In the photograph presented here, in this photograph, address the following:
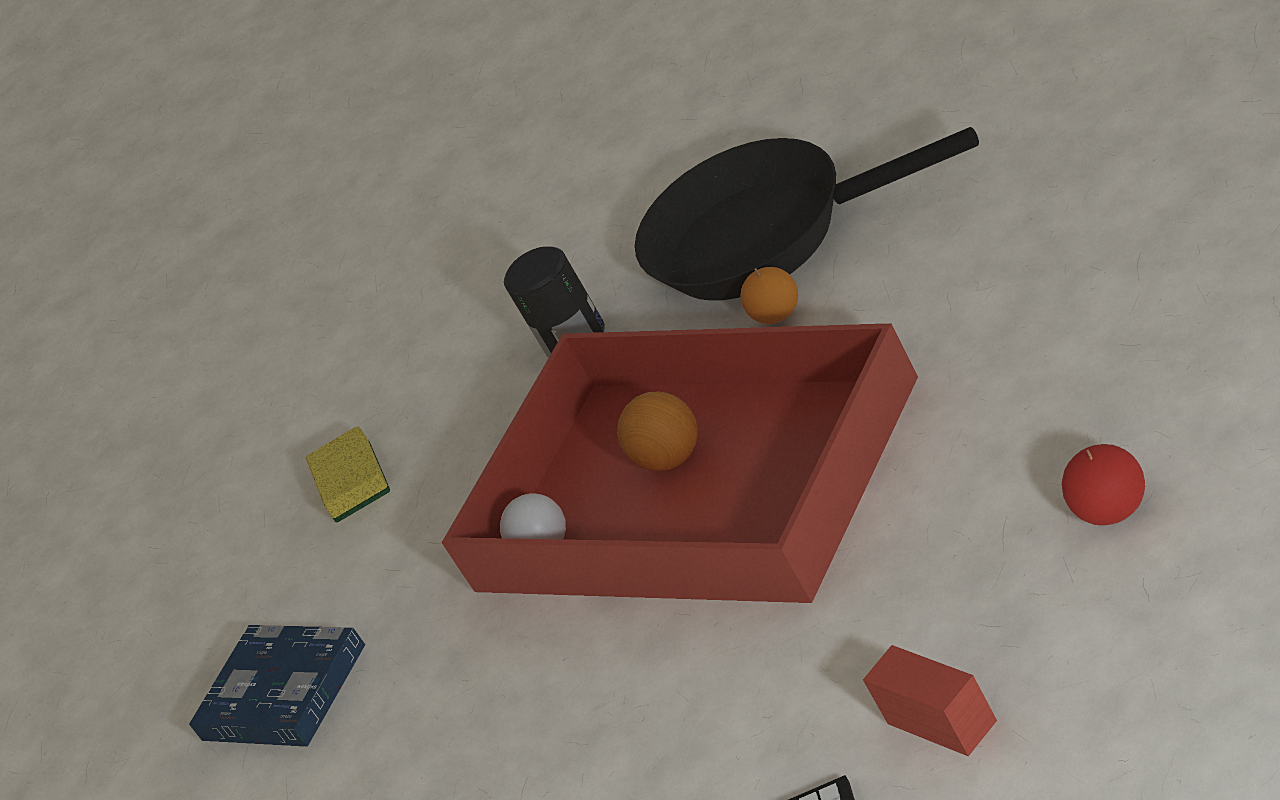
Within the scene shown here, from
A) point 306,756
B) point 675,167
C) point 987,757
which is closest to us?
point 987,757

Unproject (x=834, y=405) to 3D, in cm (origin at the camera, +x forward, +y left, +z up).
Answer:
(285.3, -19.6, -0.6)

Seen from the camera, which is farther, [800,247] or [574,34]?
[574,34]

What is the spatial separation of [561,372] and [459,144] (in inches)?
24.98

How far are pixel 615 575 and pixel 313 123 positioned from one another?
3.927 feet

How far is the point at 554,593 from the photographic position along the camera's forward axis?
111.28 inches

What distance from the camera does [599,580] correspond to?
2.776 metres

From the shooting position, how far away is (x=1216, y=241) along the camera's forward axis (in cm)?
279.1

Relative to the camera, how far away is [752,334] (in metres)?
2.878

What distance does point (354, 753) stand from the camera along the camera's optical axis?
278.2cm

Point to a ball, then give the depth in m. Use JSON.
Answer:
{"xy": [532, 518], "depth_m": 2.831}

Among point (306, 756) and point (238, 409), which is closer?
point (306, 756)

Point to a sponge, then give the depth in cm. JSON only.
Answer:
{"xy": [347, 474], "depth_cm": 308.1}

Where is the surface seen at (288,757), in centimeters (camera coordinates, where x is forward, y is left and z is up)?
(282.0, 35.0, -35.6)

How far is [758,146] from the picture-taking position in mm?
3182

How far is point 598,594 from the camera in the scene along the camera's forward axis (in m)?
2.796

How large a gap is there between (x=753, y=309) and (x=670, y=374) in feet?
0.364

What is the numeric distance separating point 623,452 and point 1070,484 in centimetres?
57.1

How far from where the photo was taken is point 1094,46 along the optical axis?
3119 millimetres
